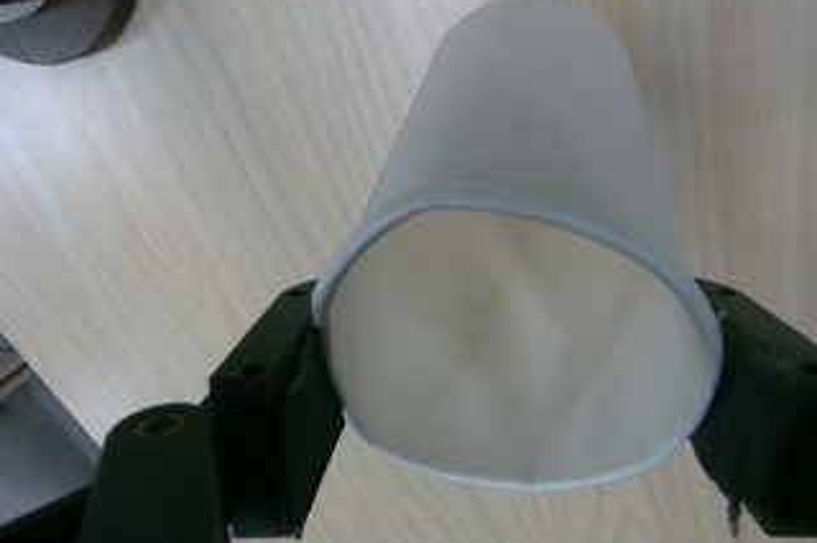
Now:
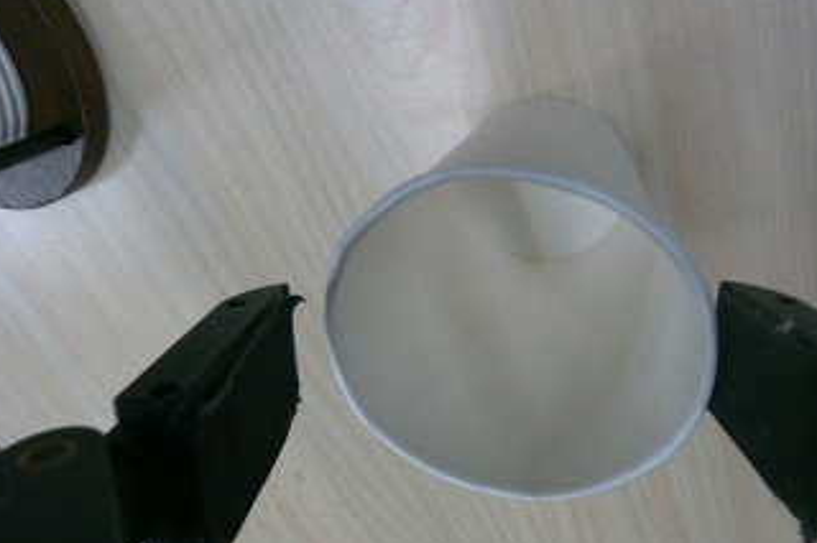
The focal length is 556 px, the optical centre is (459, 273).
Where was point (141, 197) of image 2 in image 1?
[168, 61]
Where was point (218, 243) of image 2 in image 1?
[243, 116]
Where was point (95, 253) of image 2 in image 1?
[115, 123]
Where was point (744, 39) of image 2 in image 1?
out of view
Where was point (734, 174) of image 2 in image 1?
[780, 57]
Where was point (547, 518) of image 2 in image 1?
hidden
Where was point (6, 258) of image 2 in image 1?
[22, 126]
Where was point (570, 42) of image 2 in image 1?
out of view
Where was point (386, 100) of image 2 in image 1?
out of view
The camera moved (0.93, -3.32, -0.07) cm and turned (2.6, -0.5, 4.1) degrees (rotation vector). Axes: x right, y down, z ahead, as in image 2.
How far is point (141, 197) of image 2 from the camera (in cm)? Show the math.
Match in image 1: (168, 61)
Lens distortion: small
With the camera's turn undone = (168, 61) rotated by (-2.6, 0.5, -4.1) degrees = (165, 111)
Parallax in y = 111 - 197 = -86 px
Pixels from centre = 111 - 273 = -162 px
Depth = (focal length * move down - pixels from centre * move ahead) / parallax = (556 * (-3.32) - (-162) * (-0.07)) / (-86) = (-1845.92 - 11.34) / (-86) = -1857.26 / (-86) = 21.6 cm
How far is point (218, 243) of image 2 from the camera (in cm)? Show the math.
Match in image 1: (243, 116)
Lens distortion: small
With the camera's turn undone = (243, 116) rotated by (-2.6, 0.5, -4.1) degrees = (241, 159)
Parallax in y = 159 - 243 = -84 px
Pixels from centre = 159 - 273 = -114 px
Depth = (focal length * move down - pixels from centre * move ahead) / parallax = (556 * (-3.32) - (-114) * (-0.07)) / (-84) = (-1845.92 - 7.98) / (-84) = -1853.9 / (-84) = 22.1 cm
